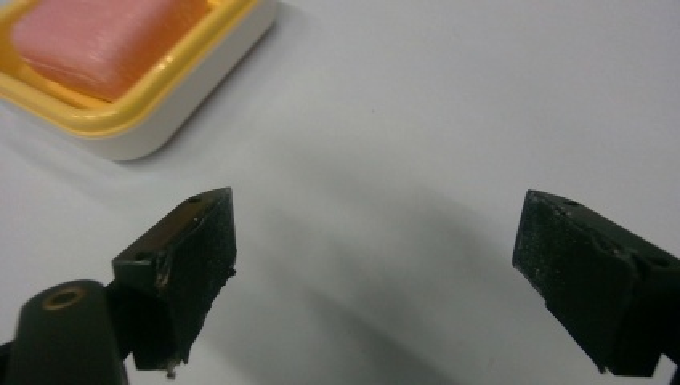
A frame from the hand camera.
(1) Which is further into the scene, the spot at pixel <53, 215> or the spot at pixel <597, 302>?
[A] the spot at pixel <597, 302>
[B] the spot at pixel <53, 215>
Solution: B
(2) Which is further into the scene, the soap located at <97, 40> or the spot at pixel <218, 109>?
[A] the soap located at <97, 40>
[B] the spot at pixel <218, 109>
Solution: B
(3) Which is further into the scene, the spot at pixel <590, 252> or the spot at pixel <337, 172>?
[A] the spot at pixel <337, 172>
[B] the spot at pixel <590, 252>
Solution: A
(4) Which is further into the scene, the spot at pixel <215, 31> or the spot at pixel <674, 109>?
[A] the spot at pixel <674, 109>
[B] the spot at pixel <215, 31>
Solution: A
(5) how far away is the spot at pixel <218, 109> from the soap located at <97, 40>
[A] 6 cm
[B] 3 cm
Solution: A
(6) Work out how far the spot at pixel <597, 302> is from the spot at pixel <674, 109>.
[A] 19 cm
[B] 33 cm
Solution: A
